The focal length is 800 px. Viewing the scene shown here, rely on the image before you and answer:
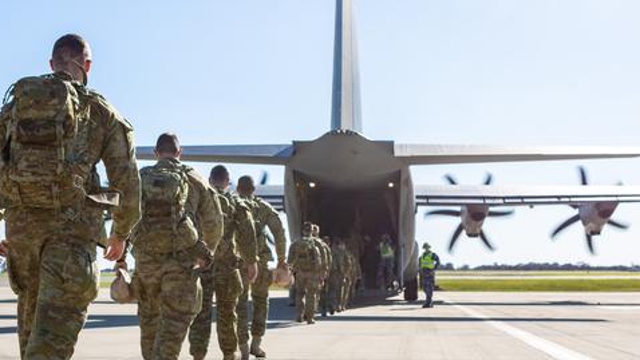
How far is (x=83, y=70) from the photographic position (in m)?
4.44

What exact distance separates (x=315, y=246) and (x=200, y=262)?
27.7 feet

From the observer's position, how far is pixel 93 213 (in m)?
4.22

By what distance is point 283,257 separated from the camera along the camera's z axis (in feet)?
29.4

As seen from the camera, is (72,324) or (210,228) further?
(210,228)

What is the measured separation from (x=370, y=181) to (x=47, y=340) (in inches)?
629

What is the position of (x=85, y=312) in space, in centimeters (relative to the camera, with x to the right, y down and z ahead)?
(-122, 69, 417)

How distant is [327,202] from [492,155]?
21.9 feet

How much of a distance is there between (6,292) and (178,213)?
30.9 meters

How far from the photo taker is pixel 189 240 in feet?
21.4

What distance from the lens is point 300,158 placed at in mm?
17935

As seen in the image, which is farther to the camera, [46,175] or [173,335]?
[173,335]

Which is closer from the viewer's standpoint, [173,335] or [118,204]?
[118,204]

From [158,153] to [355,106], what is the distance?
605 inches

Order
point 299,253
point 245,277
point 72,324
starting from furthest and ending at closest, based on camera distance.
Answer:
1. point 299,253
2. point 245,277
3. point 72,324

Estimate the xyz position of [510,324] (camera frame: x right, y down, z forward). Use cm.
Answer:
(361, 274, 1524)

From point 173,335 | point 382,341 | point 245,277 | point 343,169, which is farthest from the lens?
point 343,169

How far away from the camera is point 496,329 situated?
13.8 meters

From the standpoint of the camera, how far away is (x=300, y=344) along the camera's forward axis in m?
10.8

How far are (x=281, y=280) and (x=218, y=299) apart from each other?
0.85 meters

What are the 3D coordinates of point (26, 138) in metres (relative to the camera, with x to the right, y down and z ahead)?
(-1.50, -0.21, 4.09)

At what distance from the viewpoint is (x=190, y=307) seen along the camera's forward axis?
6.39 m

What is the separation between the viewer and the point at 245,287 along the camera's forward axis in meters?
8.36
